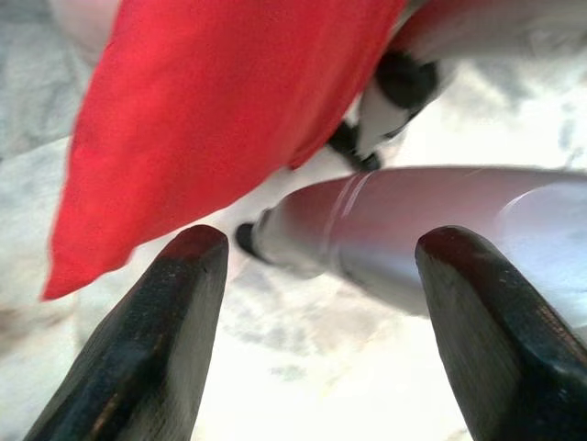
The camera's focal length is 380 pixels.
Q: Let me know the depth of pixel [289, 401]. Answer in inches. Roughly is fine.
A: 28 in.
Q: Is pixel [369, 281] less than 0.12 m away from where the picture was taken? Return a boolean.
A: False
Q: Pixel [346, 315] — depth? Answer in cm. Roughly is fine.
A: 73 cm.
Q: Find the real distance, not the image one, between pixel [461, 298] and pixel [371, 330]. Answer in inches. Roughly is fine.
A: 27 in.
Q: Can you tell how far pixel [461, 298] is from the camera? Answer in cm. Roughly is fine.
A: 8 cm.
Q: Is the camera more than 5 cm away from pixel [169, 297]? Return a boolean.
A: True
